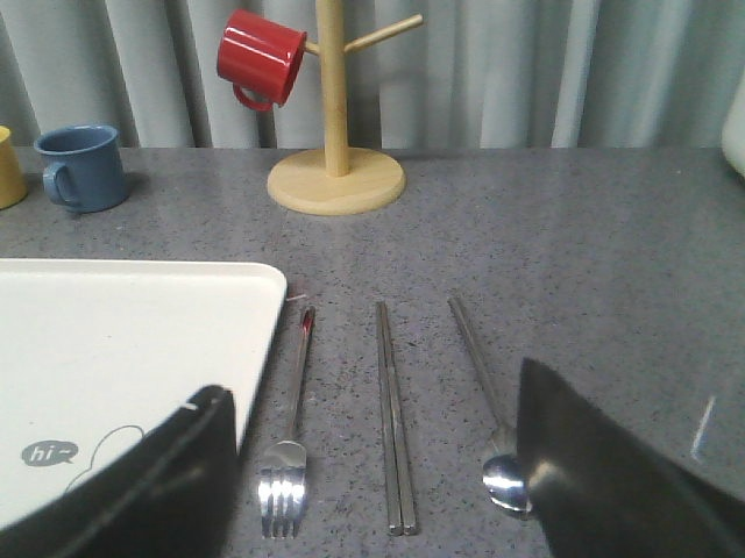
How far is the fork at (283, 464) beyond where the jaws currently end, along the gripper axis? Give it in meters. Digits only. 0.157
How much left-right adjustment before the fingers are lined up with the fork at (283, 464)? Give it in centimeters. left: 5.1
